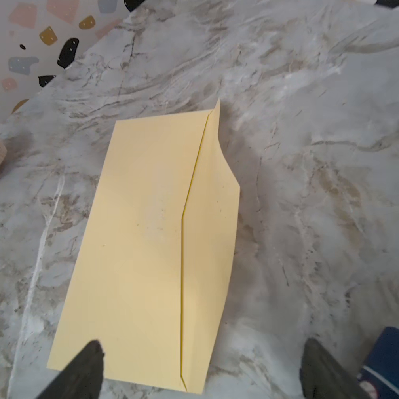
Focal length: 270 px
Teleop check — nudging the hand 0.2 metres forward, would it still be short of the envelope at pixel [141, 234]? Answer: No.
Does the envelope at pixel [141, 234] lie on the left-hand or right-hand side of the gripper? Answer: Left, as far as I can tell.
